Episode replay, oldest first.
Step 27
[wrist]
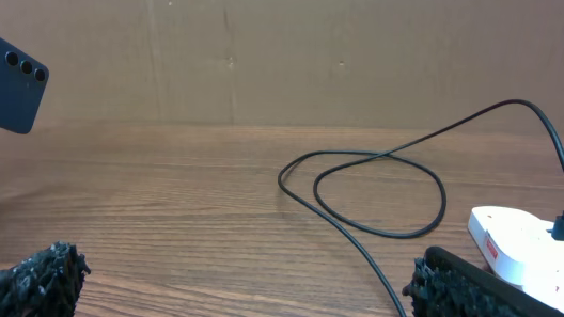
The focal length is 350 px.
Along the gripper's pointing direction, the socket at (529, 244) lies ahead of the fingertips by 6 inches.
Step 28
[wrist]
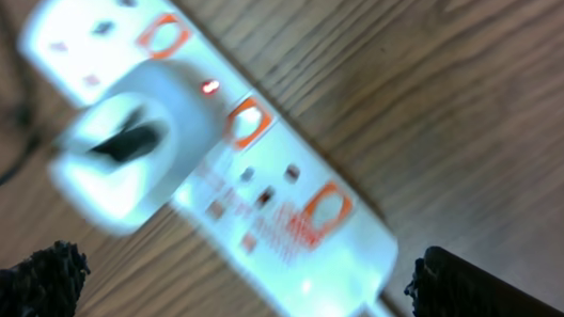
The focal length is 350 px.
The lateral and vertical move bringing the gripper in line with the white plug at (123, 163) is 2 inches to the left and 0 inches up.
